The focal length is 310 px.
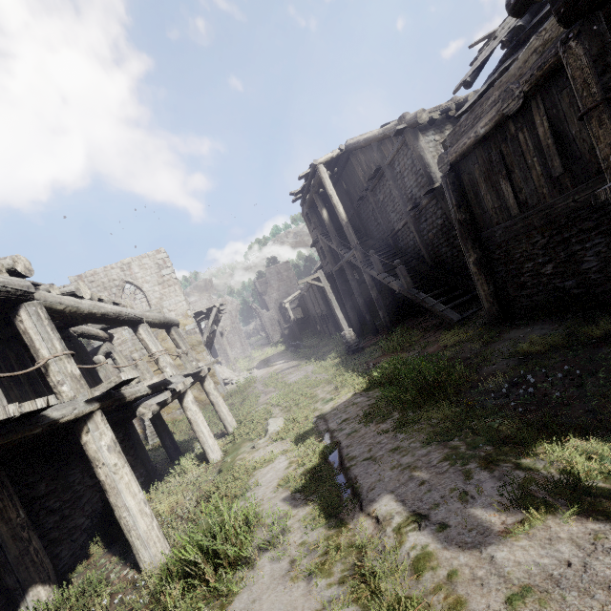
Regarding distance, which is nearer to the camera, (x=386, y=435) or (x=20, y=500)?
(x=386, y=435)

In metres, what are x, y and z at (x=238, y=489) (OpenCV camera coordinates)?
(-1.16, 3.16, 5.25)

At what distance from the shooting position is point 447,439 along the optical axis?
3953 mm

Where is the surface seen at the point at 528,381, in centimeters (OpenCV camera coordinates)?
(365, 124, 500)

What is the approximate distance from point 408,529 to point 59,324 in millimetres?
10064

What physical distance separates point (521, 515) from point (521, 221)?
6.87 m

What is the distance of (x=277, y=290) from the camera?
4728 cm

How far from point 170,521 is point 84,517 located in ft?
7.09

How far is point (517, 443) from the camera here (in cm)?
335

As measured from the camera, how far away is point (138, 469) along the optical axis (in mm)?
8914

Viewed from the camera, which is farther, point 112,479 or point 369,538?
point 112,479

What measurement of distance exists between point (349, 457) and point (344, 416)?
208 cm

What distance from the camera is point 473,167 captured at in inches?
316

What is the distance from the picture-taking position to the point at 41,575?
4816 mm

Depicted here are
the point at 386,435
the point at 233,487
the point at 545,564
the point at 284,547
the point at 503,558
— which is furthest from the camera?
the point at 233,487

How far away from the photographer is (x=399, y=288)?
45.5 ft

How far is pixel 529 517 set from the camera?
2297mm

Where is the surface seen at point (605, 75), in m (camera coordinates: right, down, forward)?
(3.29, -2.51, 3.34)

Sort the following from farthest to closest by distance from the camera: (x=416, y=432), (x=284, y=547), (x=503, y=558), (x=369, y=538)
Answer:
(x=416, y=432), (x=284, y=547), (x=369, y=538), (x=503, y=558)

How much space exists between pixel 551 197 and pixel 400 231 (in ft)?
32.1

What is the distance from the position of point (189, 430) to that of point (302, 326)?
29441 millimetres

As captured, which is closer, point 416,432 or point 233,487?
point 416,432

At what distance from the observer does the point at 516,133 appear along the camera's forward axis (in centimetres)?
665
